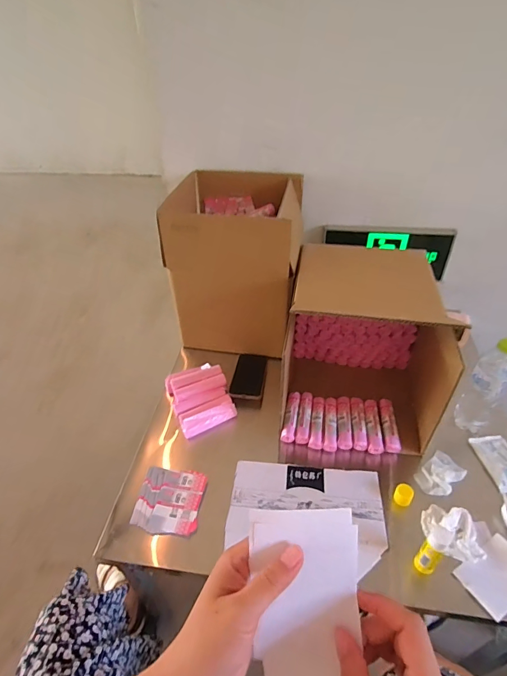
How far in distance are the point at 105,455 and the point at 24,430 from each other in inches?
17.91

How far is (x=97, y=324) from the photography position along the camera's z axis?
2007mm

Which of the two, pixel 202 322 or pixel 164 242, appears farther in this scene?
pixel 202 322

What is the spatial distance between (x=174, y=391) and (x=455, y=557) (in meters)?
0.634

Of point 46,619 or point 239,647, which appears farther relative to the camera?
point 46,619

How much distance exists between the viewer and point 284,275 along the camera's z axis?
0.856 metres

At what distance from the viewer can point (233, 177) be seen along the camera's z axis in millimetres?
1017

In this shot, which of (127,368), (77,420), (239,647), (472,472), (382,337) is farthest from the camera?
(127,368)

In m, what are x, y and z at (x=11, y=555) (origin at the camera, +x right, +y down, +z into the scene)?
(-0.698, 0.627, 1.105)

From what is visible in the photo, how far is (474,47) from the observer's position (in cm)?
99.9

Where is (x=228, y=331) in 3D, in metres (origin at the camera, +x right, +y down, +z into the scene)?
(-0.065, -0.018, 1.007)

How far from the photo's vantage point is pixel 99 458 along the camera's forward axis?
1.271 m

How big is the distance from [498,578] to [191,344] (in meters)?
0.803

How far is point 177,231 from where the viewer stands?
0.847 m

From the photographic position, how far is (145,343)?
72.96 inches

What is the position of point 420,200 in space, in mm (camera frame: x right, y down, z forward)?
(456, -376, 1049)

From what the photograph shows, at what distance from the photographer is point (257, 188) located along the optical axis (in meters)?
1.027

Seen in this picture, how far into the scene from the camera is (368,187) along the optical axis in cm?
110.0

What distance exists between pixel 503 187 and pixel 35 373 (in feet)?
6.474

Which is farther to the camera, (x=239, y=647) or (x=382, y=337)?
(x=382, y=337)

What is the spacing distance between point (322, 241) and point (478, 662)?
1087mm

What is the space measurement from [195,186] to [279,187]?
231 millimetres

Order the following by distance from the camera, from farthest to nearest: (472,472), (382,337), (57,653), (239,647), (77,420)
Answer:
1. (77,420)
2. (382,337)
3. (472,472)
4. (57,653)
5. (239,647)
